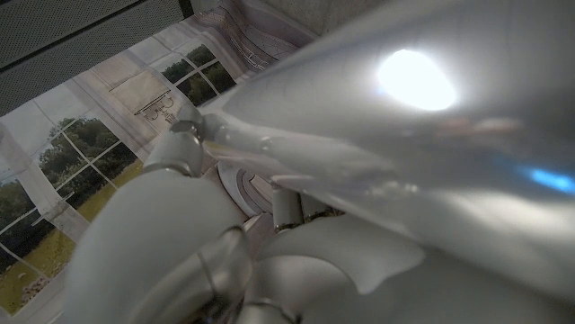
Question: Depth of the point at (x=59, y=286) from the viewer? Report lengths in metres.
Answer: 0.407

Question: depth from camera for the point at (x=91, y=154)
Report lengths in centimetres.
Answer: 46.8

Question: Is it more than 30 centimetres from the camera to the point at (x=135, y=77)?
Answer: Yep.

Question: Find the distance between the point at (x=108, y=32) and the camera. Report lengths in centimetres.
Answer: 111.3

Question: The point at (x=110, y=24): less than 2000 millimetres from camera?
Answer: Yep.

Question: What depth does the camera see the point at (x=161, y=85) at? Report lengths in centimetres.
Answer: 56.5

